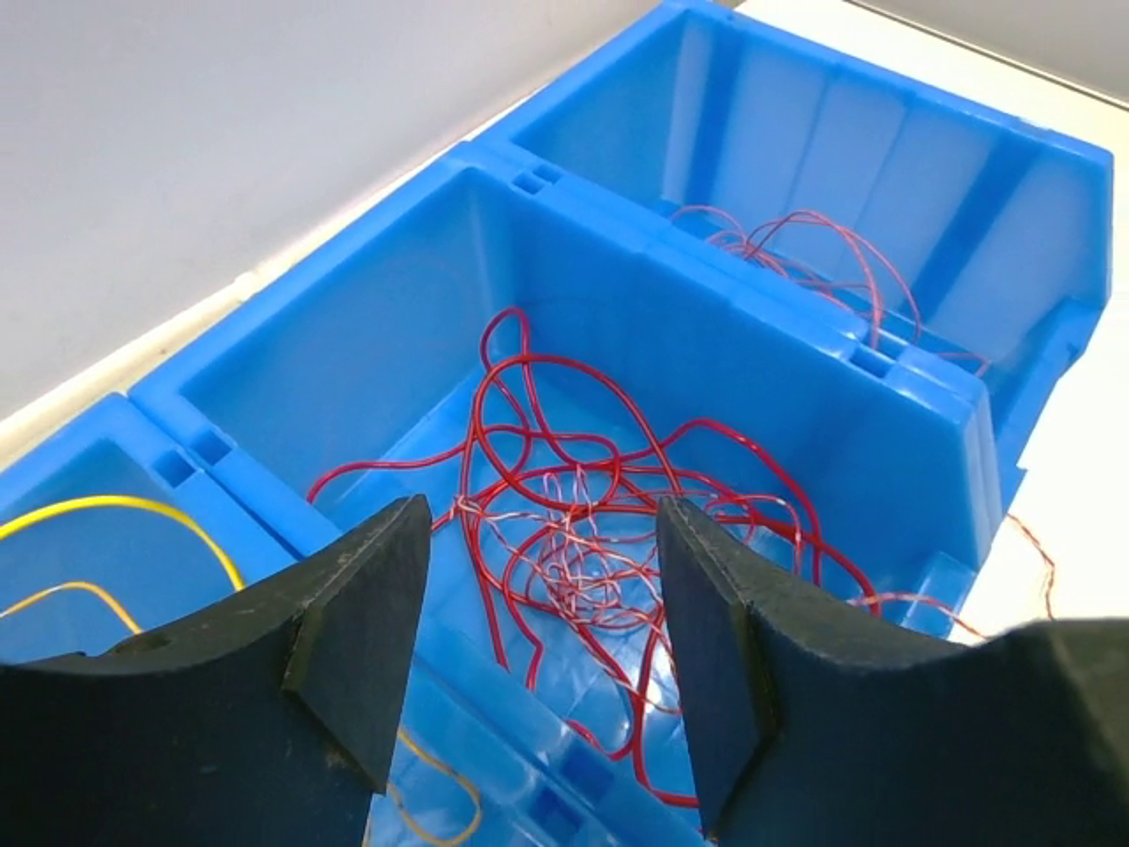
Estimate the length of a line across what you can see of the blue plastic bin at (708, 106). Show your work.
Real span ≈ 24.2 cm
Opposite edges: (626, 32), (1084, 347)
Span in pixels = √((1084 − 626)² + (347 − 32)²) = 556 px
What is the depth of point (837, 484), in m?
0.249
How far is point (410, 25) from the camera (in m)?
0.380
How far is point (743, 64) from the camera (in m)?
0.326
